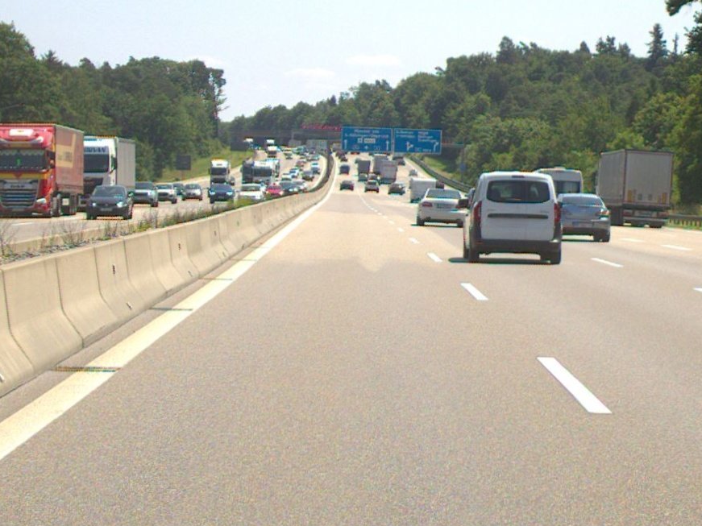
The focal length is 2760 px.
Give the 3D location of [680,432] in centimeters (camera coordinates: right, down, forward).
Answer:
(205, 105, 1717)

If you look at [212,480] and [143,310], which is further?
[143,310]

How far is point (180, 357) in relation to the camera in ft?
76.9

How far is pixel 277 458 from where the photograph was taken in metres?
15.3

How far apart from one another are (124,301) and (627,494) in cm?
1386

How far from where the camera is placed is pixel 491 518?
12.7 metres

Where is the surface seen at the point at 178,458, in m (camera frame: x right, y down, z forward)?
(-0.95, 1.08, 15.32)

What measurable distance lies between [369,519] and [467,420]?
17.2 ft

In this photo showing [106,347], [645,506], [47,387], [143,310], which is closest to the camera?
[645,506]

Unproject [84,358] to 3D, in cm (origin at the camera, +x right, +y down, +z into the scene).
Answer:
(-215, 76, 2236)

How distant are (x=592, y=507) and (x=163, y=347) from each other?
1185 centimetres

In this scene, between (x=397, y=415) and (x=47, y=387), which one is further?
(x=47, y=387)

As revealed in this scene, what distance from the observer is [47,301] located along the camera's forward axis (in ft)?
70.8

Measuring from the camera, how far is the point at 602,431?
17.2 metres

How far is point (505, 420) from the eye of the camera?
17919mm

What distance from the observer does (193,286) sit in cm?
3562

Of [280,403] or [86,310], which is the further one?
[86,310]

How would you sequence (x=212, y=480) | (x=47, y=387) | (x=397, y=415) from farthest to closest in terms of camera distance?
(x=47, y=387), (x=397, y=415), (x=212, y=480)

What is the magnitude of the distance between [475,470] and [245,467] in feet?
4.05

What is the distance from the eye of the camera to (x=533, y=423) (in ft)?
58.0

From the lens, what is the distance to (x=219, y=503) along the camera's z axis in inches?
521

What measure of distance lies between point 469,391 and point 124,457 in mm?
5280

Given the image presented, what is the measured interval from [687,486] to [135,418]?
15.6ft
